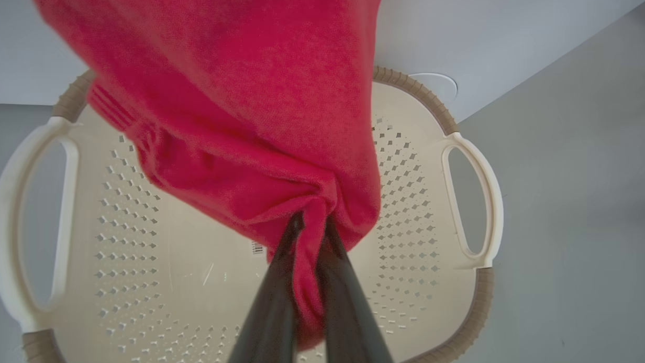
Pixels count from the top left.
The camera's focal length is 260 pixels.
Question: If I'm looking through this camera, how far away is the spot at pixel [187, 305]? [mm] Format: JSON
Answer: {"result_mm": 244}

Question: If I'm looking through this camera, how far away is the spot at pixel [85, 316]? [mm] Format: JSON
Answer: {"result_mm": 166}

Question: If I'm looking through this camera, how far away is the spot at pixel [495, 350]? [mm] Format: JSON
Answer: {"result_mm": 361}

